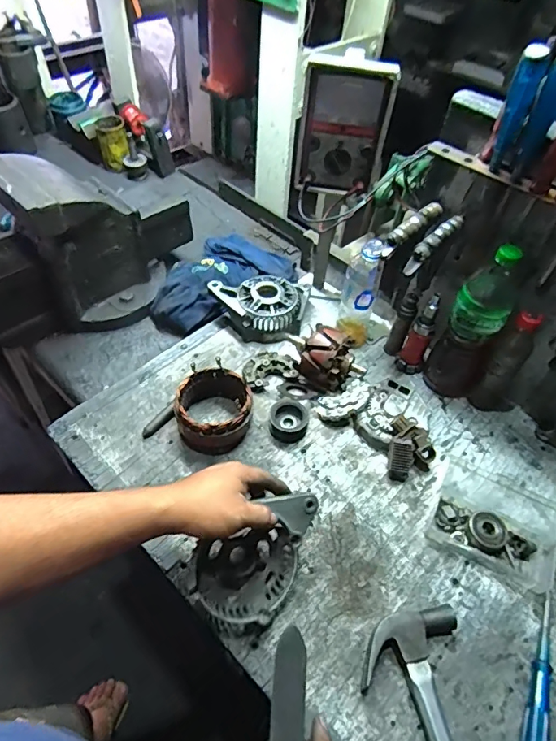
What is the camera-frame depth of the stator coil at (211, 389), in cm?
70.1
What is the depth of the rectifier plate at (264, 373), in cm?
78.8
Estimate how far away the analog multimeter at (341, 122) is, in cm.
66.5
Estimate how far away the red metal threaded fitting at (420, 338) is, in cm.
77.3
